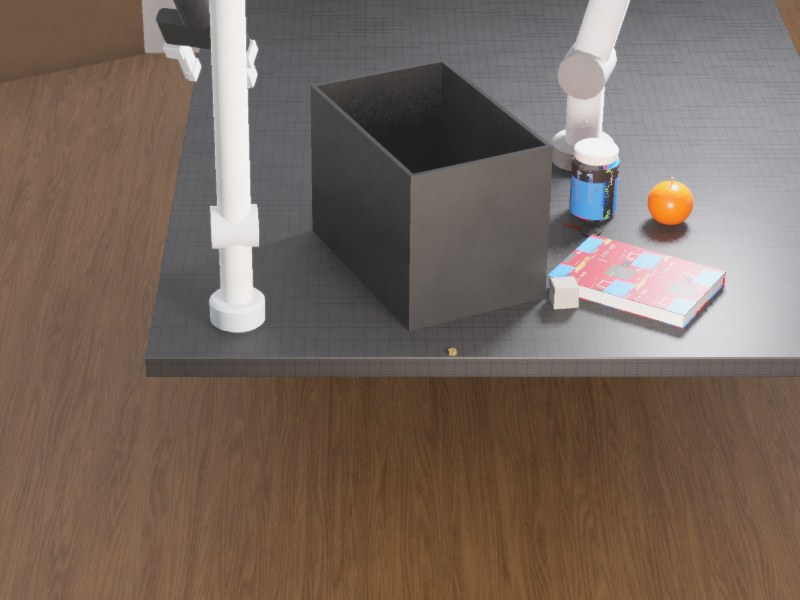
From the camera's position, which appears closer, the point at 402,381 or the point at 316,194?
the point at 316,194

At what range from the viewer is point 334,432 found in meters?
3.614

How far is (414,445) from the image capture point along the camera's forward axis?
11.749 feet

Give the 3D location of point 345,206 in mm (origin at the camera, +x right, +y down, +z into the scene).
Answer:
(-72, -124, 2729)

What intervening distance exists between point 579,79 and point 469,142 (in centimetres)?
24.6

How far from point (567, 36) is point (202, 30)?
0.969m

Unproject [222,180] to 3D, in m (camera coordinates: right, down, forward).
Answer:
(-0.217, -0.146, 2.521)

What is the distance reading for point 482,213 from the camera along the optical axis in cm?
259.2

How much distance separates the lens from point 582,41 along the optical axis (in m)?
2.938

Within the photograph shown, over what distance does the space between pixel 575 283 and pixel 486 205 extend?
0.175m

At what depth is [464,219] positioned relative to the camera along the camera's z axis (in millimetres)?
2584

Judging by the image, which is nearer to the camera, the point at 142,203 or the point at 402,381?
the point at 402,381

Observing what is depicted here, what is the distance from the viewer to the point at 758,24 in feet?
11.526

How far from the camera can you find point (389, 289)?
265.5cm

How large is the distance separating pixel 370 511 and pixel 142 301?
2.688 feet

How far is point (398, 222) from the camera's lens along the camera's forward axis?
2.581 m

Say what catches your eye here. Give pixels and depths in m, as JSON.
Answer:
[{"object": "book", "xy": [640, 280], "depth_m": 2.705}]

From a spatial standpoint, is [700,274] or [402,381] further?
[402,381]
